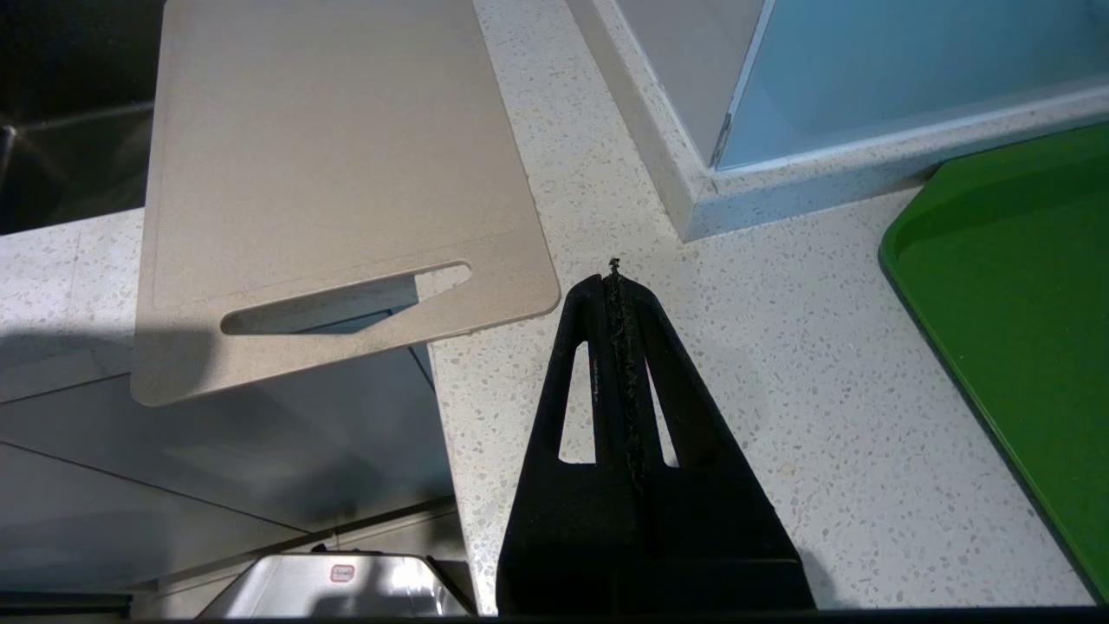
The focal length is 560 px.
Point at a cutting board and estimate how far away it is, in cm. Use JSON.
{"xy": [336, 183], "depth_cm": 37.9}
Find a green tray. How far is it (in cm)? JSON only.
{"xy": [995, 243], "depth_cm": 34.7}
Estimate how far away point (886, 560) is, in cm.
26.3
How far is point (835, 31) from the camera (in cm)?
25.8
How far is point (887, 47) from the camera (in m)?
0.275
